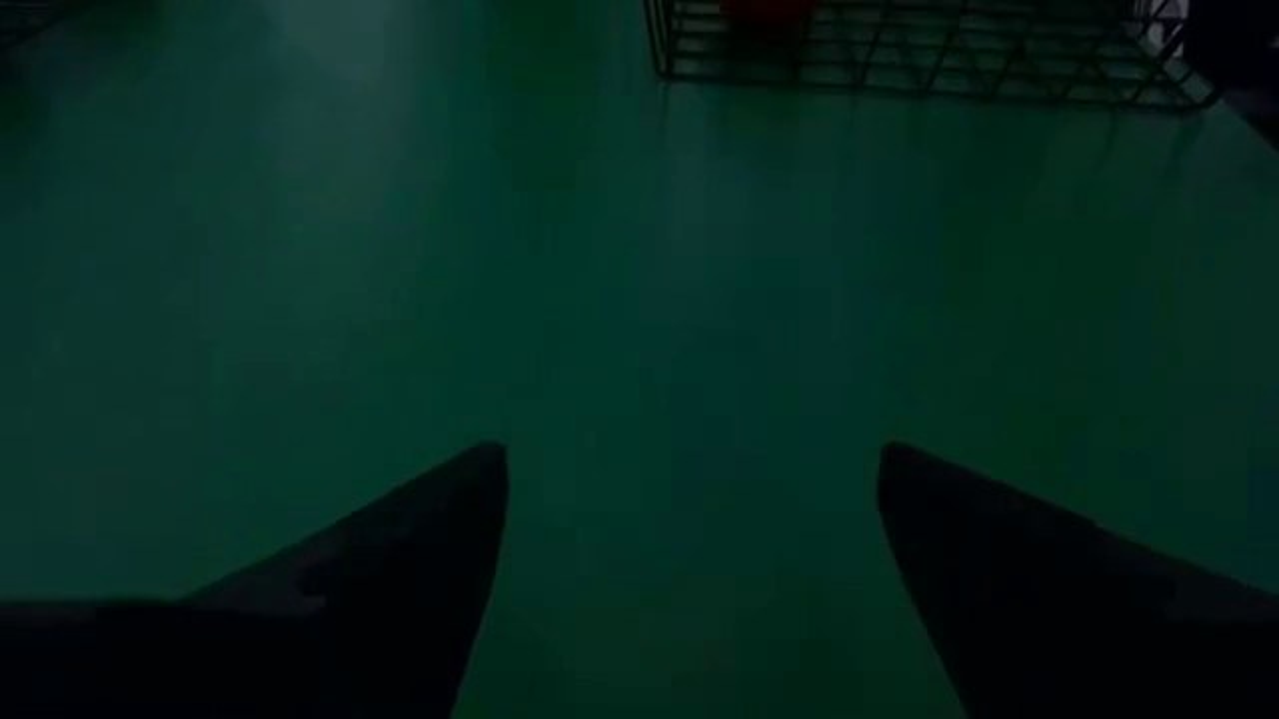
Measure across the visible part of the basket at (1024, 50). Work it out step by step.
Real span ≈ 26.9 cm
Edge pixels: (652, 55), (1180, 55)
Apparent span = 1180 - 652 = 528 px
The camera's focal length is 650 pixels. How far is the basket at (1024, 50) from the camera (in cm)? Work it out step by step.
Depth = focal length · real span / apparent span = 650 · 26.9 / 528 = 33.1 cm
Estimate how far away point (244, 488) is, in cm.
14.9
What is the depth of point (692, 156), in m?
0.255
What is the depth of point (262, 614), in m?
0.050
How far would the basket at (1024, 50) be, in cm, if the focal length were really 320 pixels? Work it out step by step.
Depth = focal length · real span / apparent span = 320 · 26.9 / 528 = 16.3 cm
